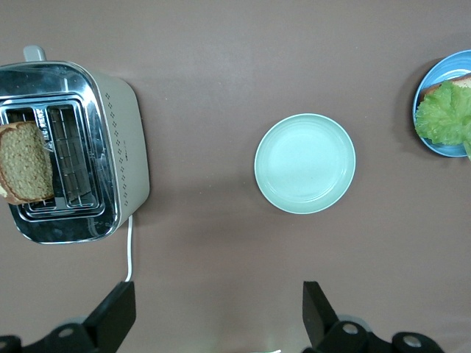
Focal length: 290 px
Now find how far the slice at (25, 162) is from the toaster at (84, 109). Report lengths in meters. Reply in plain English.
The distance separating the toaster at (84, 109) and the slice at (25, 162) is roughly 0.103 m.
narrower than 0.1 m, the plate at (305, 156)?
No
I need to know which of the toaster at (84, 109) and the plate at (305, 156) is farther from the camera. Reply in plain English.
Between the toaster at (84, 109) and the plate at (305, 156), the greater distance from the camera belongs to the plate.
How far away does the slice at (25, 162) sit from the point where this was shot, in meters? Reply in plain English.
The slice at (25, 162) sits 0.370 m from the camera.
